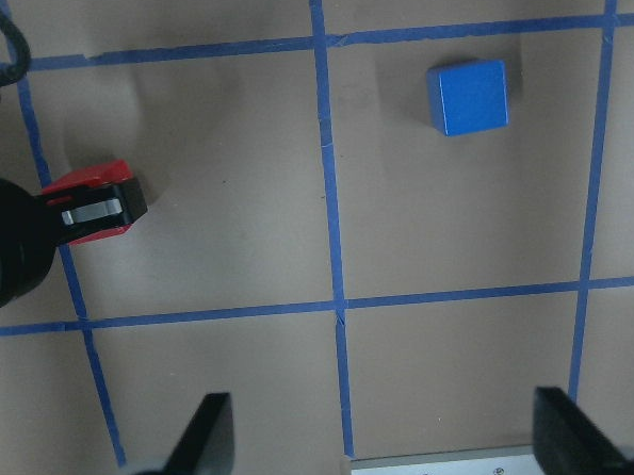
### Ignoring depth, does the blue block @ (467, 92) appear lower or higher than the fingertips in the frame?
Higher

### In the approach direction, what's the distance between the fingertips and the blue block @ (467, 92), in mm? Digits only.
222

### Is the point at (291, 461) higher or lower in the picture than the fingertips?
Lower

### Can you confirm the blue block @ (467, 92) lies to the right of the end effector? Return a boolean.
True

